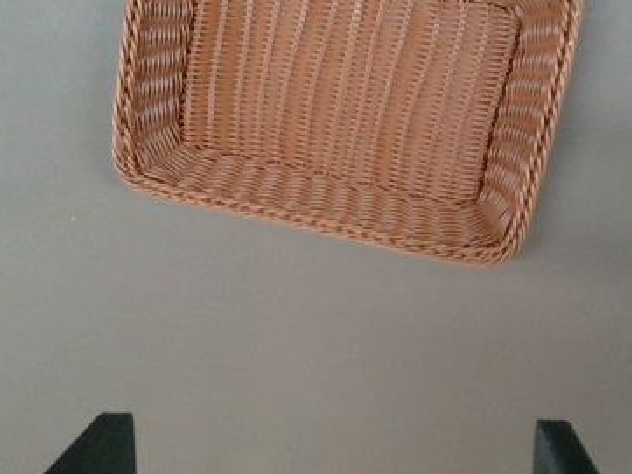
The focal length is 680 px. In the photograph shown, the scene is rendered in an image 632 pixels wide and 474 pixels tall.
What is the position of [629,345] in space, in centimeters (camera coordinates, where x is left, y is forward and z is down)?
(-29.5, 61.9, 10.3)

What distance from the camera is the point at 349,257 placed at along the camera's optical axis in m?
0.628

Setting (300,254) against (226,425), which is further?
(226,425)

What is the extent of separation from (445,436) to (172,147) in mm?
378

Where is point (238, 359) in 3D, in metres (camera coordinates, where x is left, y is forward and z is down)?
(0.073, 0.669, 0.117)

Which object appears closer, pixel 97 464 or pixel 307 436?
pixel 97 464

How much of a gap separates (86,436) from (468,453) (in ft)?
1.925

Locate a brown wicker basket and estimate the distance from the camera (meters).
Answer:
[163, 107], 0.588 meters

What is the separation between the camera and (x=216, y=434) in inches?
27.36

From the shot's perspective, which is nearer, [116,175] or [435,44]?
[435,44]

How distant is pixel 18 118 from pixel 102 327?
210 mm

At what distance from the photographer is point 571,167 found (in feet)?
1.902

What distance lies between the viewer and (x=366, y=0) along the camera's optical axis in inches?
21.96

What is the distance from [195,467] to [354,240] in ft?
1.026

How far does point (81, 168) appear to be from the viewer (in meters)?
0.633

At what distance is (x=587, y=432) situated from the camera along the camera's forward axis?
64.9cm

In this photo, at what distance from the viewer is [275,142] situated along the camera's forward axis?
0.604 metres

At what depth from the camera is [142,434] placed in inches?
27.72
